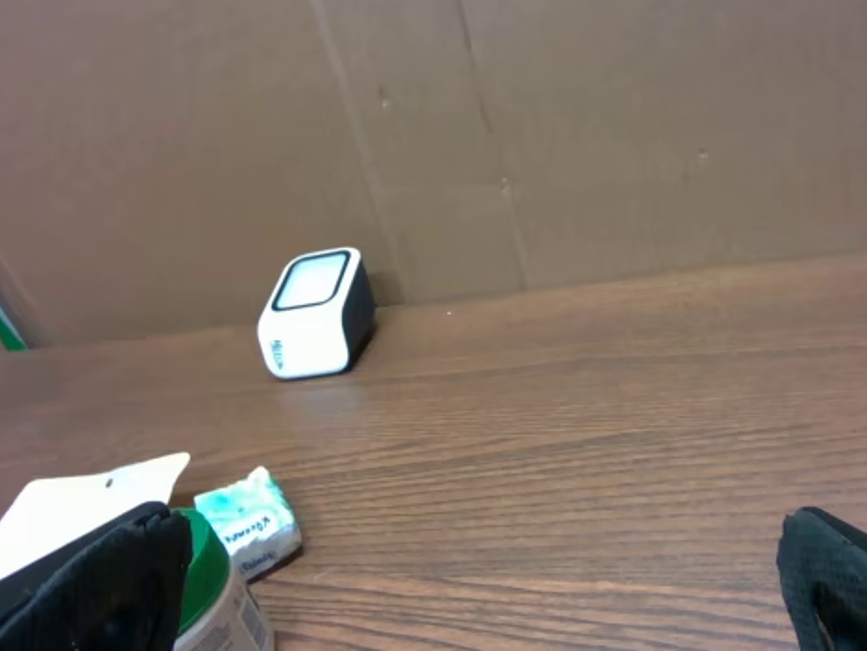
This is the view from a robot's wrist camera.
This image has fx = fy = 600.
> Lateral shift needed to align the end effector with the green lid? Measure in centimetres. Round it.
left: 13 cm
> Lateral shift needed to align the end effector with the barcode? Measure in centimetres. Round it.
left: 12 cm
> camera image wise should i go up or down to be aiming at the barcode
down
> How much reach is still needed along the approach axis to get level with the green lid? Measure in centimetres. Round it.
roughly 12 cm
